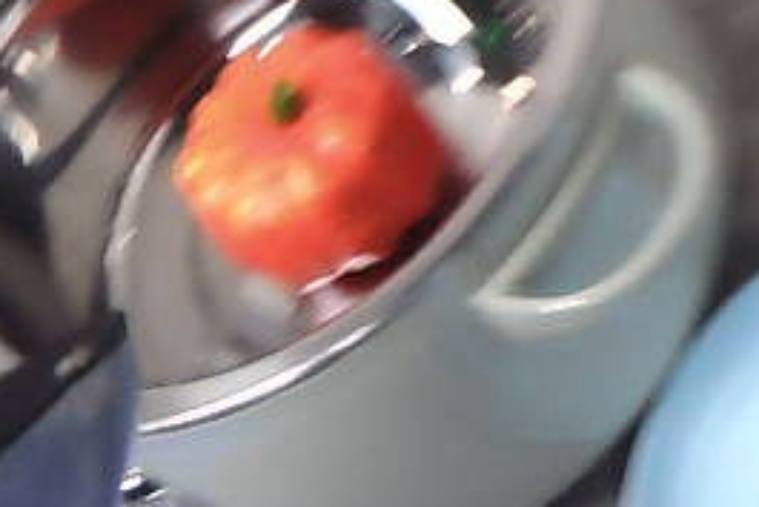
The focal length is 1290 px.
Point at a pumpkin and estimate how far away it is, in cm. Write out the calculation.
Location: (307, 153)
Opposite edges: (214, 248), (408, 78)
Span in the image = √((408 − 214)² + (248 − 78)²) = 258 px
True span ≈ 7.7 cm
Distance from the camera = focal length × true span ÷ span in the image = 1290 × 7.7 ÷ 258 = 38.5 cm
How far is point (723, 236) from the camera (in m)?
0.42
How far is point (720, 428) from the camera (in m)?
0.37
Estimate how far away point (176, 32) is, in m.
0.47
